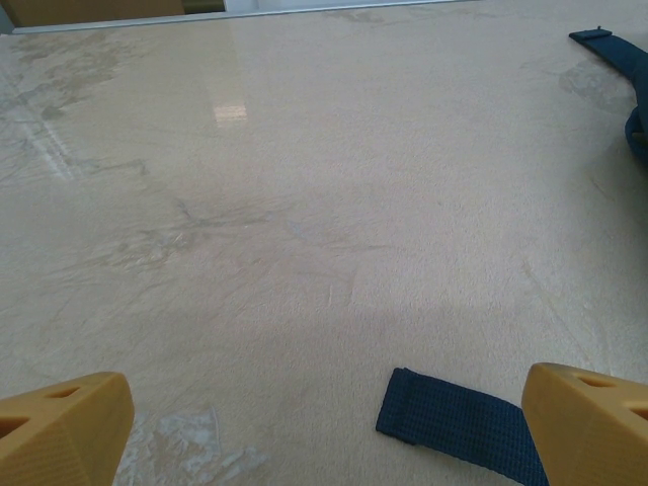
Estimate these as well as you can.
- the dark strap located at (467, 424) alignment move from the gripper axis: Right: 0.051 m and down: 0.047 m
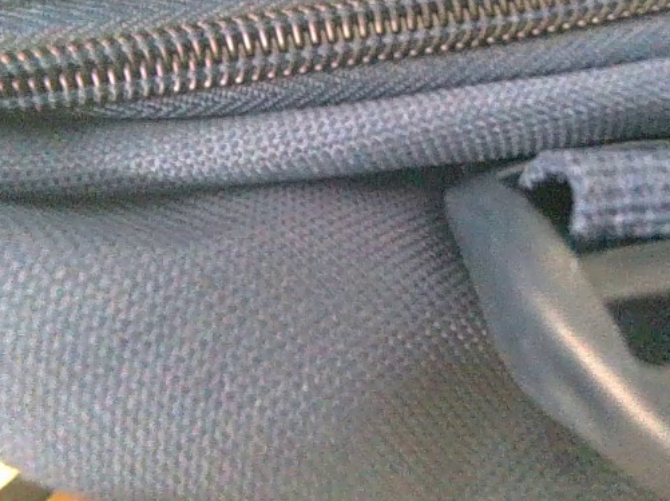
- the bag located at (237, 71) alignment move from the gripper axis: Left: 0.023 m and up: 0.051 m
